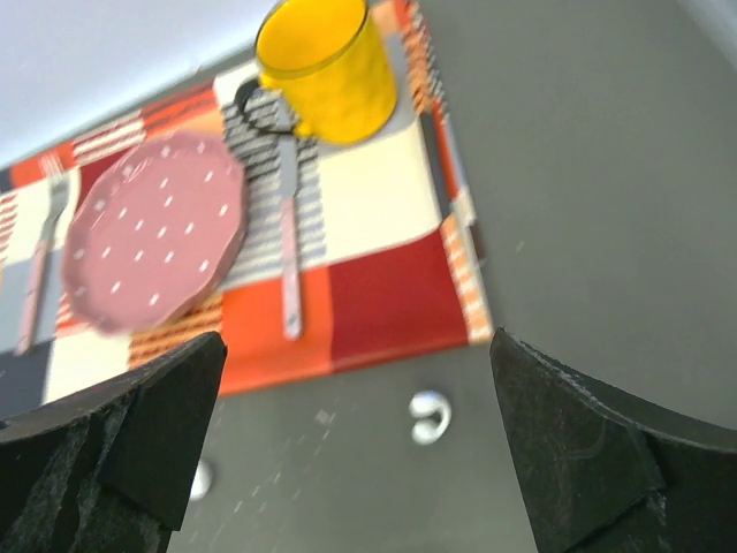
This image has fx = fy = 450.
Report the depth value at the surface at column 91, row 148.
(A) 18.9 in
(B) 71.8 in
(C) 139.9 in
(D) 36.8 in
(A)

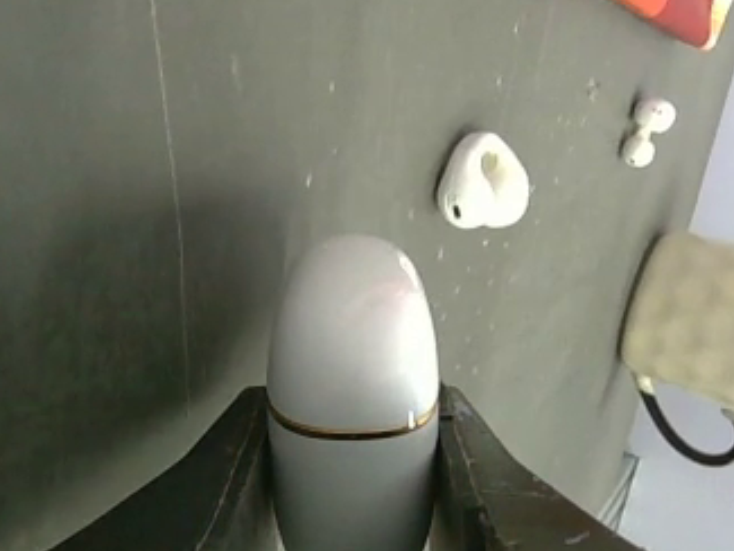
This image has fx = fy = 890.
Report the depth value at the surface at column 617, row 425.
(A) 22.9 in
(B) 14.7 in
(A)

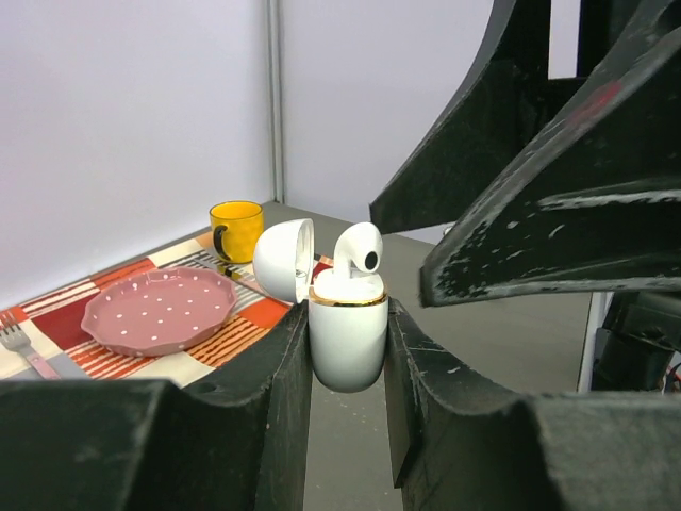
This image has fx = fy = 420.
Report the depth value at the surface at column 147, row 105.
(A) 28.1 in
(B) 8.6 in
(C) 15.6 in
(A)

